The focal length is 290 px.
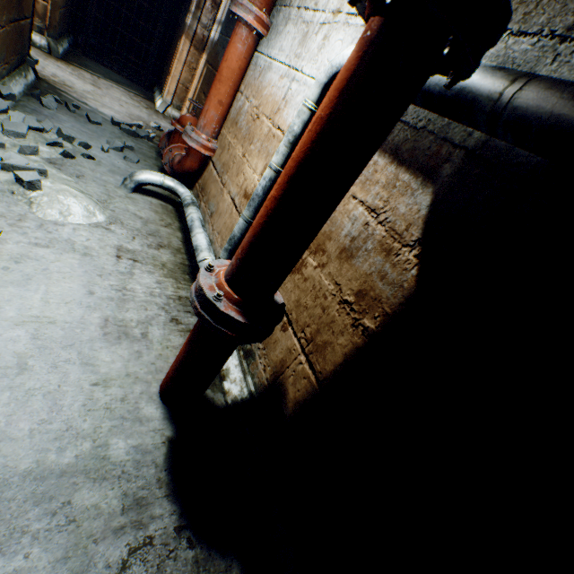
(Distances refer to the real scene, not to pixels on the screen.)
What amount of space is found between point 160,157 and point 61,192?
2088mm

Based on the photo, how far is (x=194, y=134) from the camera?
104 inches

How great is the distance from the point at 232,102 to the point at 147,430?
2.71 meters

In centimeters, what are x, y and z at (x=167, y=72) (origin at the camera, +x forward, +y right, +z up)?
(606, -253, 454)

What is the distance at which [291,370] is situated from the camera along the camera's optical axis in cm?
139

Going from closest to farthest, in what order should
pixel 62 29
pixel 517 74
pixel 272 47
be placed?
1. pixel 517 74
2. pixel 272 47
3. pixel 62 29

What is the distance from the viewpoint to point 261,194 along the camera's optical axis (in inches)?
63.6

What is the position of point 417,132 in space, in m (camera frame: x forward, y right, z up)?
(1.08, 0.49, 0.58)

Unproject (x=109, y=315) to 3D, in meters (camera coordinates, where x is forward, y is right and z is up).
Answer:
(1.65, -1.02, -0.16)

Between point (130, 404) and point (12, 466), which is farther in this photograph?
point (130, 404)

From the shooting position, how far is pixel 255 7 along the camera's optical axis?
218 cm

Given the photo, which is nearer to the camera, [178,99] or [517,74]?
[517,74]

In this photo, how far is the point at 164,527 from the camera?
1.10 m

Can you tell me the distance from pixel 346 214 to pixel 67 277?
1630 millimetres

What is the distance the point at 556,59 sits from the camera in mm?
784

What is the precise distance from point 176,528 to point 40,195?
7.26 feet

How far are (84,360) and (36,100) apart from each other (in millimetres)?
3477

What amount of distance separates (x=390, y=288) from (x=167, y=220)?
2.39 metres

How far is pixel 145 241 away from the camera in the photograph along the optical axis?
7.68 feet

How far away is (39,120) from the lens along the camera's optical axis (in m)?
2.86

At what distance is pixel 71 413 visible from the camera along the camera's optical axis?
1.21 meters

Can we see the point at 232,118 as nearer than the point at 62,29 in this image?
Yes

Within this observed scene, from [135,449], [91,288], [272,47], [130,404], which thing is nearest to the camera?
[135,449]
